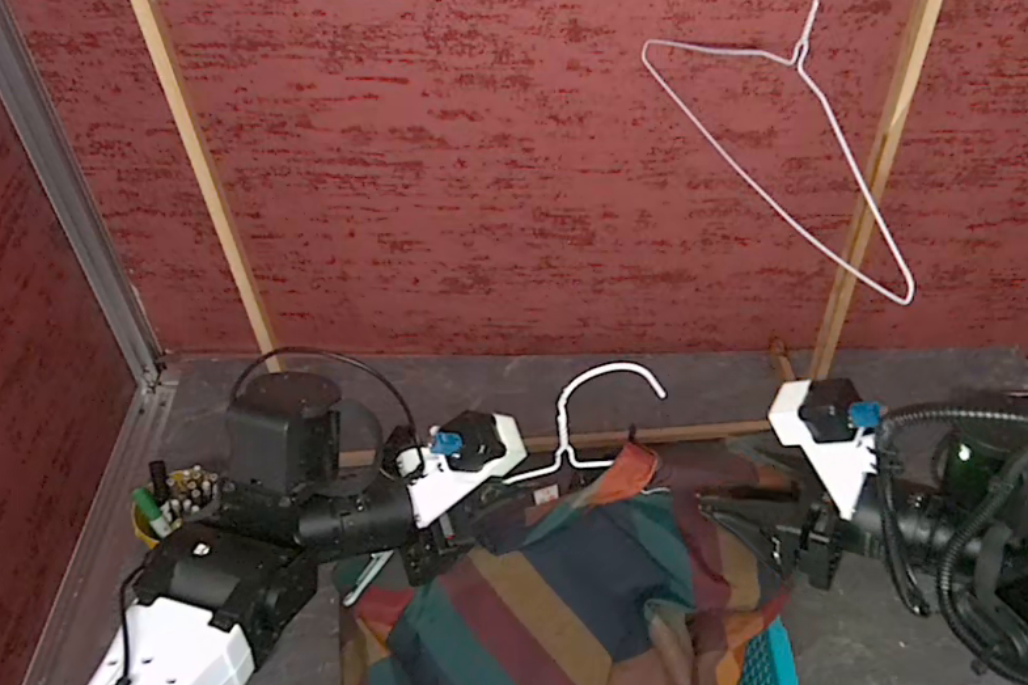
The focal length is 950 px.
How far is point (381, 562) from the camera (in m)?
0.714
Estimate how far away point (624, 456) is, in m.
0.698
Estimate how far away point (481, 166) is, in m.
1.035
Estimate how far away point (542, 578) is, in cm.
74.3
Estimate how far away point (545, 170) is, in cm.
103.6
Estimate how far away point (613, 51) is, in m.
0.932
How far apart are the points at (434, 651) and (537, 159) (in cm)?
56.5
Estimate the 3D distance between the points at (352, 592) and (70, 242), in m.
0.665
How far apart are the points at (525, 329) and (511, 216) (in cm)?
18.0
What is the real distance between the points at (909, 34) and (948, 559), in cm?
44.6
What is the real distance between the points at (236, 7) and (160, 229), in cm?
30.7
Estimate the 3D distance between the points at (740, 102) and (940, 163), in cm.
24.3
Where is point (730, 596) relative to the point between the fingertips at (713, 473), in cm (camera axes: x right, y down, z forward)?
1.8, 9.4, 3.2
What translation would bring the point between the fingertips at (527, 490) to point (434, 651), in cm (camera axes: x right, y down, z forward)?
-7.1, 12.3, 0.4
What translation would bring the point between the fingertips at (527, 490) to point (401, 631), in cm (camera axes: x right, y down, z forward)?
-9.7, 11.0, 1.3
